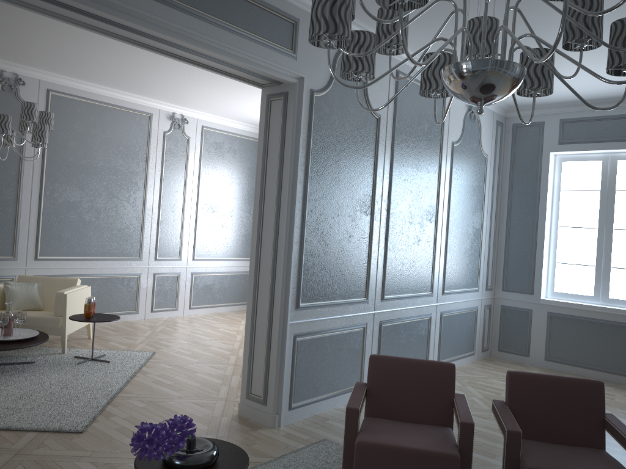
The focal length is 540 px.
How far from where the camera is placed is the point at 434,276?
4937 mm

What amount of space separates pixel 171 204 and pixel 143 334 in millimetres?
1856

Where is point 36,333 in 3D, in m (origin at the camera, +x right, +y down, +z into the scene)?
(-2.27, 0.89, 4.45)

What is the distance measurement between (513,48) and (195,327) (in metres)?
5.70

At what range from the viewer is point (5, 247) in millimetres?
5550

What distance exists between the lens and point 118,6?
8.19 feet

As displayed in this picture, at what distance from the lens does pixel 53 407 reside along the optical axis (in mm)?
3489

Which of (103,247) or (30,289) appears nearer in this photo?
(30,289)

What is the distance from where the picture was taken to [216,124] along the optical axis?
7.54m

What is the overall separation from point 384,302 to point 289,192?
55.2 inches

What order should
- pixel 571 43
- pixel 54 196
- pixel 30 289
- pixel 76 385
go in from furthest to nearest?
1. pixel 54 196
2. pixel 30 289
3. pixel 76 385
4. pixel 571 43

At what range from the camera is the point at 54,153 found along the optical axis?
5.89 m

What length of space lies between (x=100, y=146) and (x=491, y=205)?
176 inches

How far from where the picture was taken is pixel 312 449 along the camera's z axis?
310 cm

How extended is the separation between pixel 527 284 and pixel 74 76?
17.5 feet

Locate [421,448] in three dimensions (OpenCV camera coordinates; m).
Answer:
(0.47, 0.96, 2.32)

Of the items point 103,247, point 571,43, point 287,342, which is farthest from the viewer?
point 103,247

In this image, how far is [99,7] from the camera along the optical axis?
244 cm

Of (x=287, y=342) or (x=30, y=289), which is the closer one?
(x=287, y=342)

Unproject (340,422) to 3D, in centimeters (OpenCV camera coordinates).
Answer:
(18, 131, 360)

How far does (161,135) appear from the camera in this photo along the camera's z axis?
689 centimetres

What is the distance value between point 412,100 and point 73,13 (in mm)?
2790

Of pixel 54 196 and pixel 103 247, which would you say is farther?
pixel 103 247
